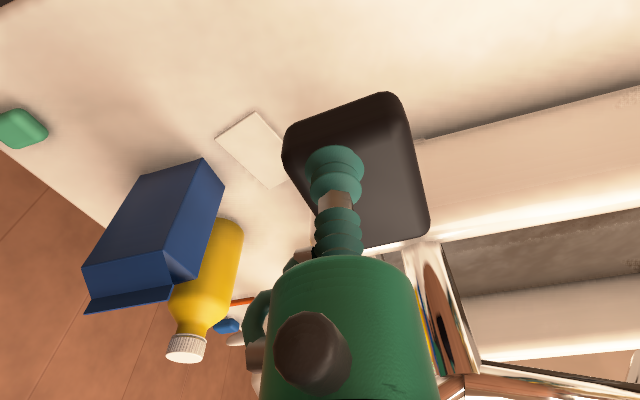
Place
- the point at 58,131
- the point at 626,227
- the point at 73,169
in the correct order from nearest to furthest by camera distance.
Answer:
the point at 58,131
the point at 73,169
the point at 626,227

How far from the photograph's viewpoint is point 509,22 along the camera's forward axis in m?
0.24

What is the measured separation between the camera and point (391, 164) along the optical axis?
12.2 centimetres

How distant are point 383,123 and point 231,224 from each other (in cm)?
33.7

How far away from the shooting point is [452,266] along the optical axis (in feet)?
1.57

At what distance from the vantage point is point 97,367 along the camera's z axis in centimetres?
99.6

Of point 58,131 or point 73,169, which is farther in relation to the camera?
point 73,169

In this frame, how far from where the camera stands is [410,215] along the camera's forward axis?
0.14 meters

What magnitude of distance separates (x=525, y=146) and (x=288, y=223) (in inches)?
11.31

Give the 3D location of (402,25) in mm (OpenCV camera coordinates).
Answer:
(67, -142, 245)

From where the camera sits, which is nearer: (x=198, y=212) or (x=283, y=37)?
(x=283, y=37)

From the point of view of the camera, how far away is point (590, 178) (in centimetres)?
22.3

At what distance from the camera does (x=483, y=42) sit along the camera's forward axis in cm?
25.4

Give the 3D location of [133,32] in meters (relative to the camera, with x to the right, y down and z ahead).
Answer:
(-0.154, -0.138, 0.248)

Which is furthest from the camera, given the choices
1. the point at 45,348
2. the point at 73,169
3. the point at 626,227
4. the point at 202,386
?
the point at 202,386

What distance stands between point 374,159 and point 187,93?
0.24m

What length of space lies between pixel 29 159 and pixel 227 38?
283 mm

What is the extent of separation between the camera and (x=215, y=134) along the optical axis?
0.32m

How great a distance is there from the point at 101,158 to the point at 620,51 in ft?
1.71

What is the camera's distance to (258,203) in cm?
39.4

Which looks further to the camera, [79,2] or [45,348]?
[45,348]

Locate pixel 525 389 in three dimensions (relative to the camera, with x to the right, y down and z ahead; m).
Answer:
(0.122, 0.112, 0.178)

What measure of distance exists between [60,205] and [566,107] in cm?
131.0
